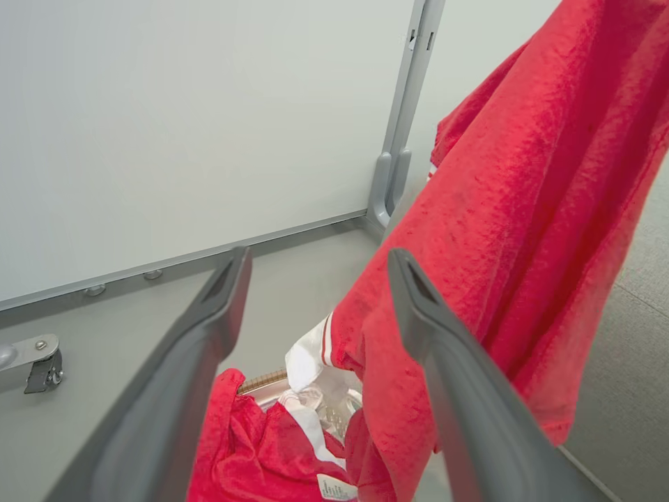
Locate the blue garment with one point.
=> I can't find the blue garment in this picture.
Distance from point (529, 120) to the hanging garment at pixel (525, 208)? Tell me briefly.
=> The distance separating the hanging garment at pixel (525, 208) and point (529, 120) is roughly 1.7 in.
